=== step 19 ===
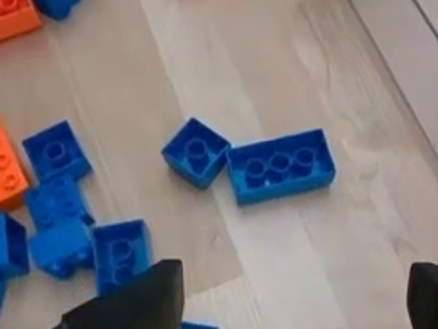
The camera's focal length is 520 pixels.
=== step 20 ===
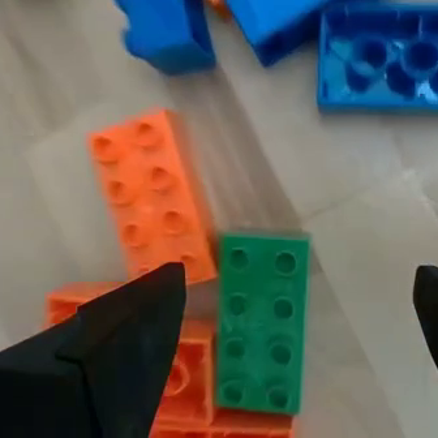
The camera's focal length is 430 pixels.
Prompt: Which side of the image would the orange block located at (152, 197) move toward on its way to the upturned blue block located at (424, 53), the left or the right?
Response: right

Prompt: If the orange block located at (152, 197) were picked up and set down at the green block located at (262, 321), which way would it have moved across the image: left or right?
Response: right

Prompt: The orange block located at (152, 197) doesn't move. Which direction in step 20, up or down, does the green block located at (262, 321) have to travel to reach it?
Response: up

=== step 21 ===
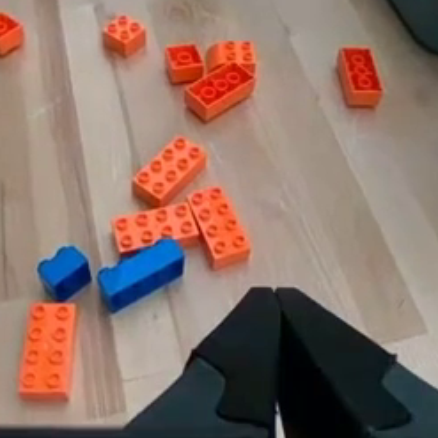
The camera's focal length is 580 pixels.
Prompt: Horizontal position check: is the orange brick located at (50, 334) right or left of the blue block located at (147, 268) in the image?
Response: left

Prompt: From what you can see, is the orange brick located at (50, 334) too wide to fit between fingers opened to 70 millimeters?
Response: no

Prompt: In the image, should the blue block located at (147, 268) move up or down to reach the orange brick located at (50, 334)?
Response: down

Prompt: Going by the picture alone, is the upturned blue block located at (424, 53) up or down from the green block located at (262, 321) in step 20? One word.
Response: up

